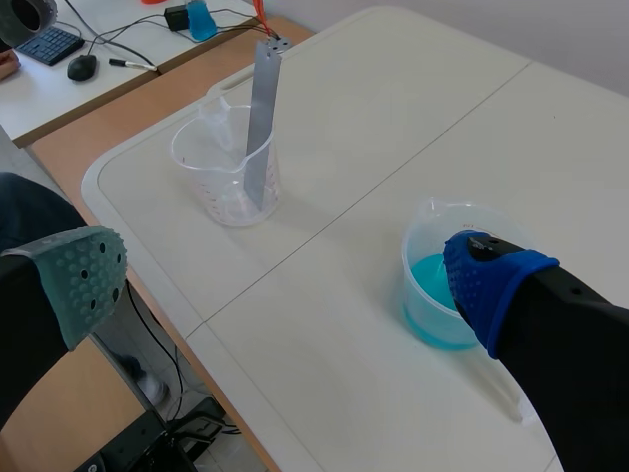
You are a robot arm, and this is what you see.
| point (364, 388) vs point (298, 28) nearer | point (364, 388) |
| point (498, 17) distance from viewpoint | 63.7 centimetres |
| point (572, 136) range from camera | 43.0 centimetres |
